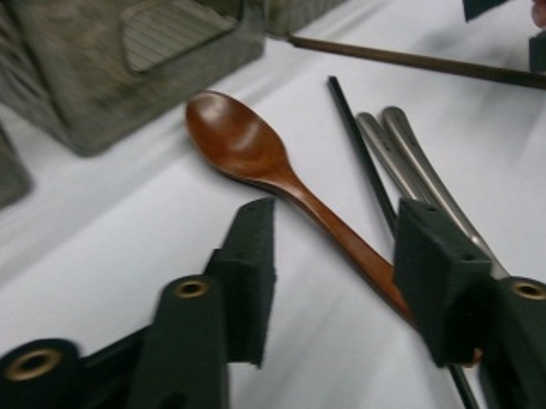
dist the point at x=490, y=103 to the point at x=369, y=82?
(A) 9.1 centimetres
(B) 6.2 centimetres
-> (A) 9.1 centimetres
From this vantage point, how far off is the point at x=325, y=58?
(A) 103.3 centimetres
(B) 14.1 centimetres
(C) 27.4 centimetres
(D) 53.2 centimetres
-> (C) 27.4 centimetres
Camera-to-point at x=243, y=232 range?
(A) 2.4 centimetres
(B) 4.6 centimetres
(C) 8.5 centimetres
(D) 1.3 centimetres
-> (C) 8.5 centimetres
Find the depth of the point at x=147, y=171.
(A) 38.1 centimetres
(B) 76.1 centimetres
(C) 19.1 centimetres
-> (C) 19.1 centimetres
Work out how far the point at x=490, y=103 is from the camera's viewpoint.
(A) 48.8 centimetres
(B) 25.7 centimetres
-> (B) 25.7 centimetres
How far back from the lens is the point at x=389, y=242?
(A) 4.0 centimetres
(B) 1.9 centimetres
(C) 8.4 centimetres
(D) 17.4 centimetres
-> (D) 17.4 centimetres
